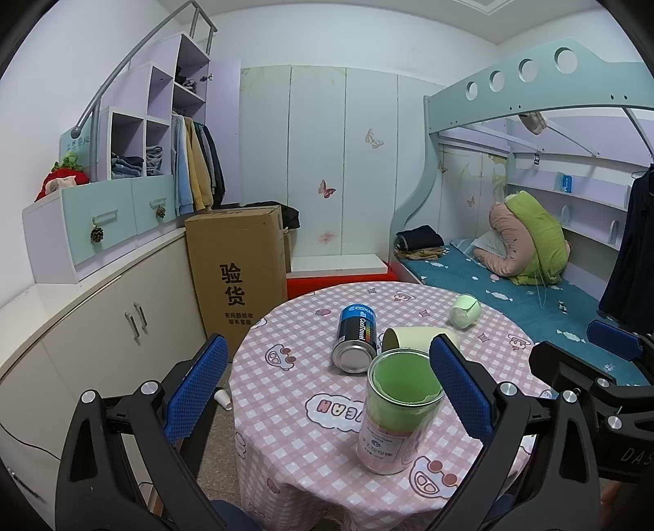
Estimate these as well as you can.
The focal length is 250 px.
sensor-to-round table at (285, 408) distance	1.0 ft
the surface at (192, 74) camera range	4.1 ft
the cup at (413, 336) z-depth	1.1 ft
